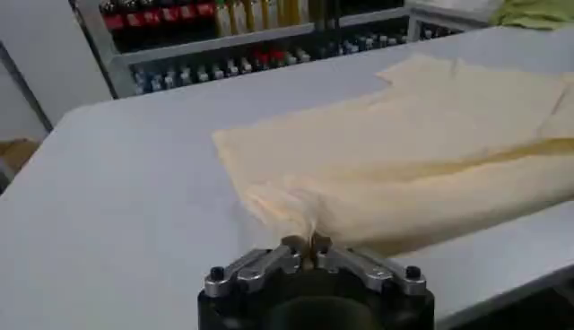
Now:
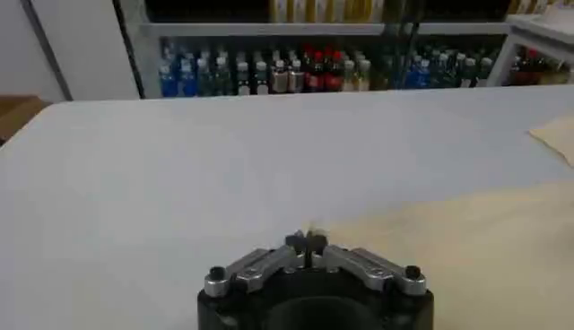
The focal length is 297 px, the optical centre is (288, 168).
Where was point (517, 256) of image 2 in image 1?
[339, 125]
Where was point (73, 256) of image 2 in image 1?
[111, 162]
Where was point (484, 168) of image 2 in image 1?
[340, 93]
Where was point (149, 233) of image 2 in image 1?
[148, 149]
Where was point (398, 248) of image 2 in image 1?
[278, 132]
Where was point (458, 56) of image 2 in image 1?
[381, 38]
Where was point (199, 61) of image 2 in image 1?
[166, 79]
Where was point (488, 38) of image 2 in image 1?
[404, 20]
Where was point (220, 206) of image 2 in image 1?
[185, 133]
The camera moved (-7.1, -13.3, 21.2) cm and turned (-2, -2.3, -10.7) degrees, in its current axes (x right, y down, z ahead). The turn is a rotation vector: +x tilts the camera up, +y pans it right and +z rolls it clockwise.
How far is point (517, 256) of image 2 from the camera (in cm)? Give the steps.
In image 1: (339, 125)
Lens distortion: small
With the camera's turn undone = (339, 125) rotated by (2, 2.3, 10.7) degrees = (360, 126)
Shift in x = 360 - 517 = -157 px
Pixels from centre = 360 - 288 = 72 px
Depth = (focal length * move right - pixels from centre * move ahead) / shift = (297 * (-7.1) - 72 * 21.2) / (-157) = (-2108.7 - 1526.4) / (-157) = -3635.1 / (-157) = 23.2 cm
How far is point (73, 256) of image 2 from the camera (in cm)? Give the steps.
In image 1: (111, 162)
Lens distortion: small
With the camera's turn undone = (111, 162) rotated by (2, 2.3, 10.7) degrees = (131, 121)
Shift in y = 121 - 256 = -135 px
Pixels from centre = 121 - 168 = -47 px
Depth = (focal length * move down - pixels from centre * move ahead) / shift = (297 * (-13.3) - (-47) * 21.2) / (-135) = (-3950.1 - (-996.4)) / (-135) = -2953.7 / (-135) = 21.9 cm
